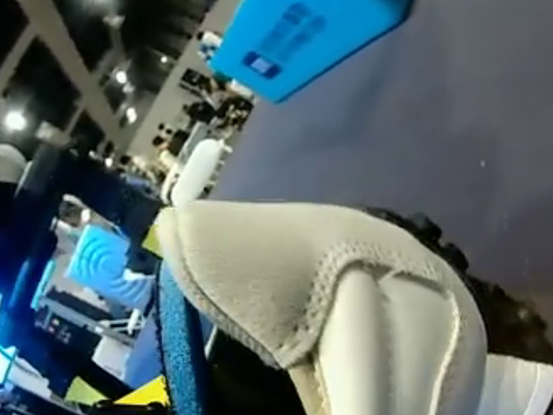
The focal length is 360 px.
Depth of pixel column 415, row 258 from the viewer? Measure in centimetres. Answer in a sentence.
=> The distance from the camera to pixel column 415, row 258 is 8 cm.
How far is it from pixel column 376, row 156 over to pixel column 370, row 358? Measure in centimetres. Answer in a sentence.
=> In the real scene, pixel column 376, row 156 and pixel column 370, row 358 are separated by 21 cm, point to point.
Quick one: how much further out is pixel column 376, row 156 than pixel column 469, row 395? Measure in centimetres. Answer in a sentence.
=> Behind pixel column 469, row 395, at a greater camera distance, sits pixel column 376, row 156, by 19 cm.
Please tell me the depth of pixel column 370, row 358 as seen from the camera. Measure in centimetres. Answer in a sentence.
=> Pixel column 370, row 358 is at a depth of 7 cm.
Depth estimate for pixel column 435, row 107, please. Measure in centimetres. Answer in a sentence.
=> In this image, the depth of pixel column 435, row 107 is roughly 21 cm.
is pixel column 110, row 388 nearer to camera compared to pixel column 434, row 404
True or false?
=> false
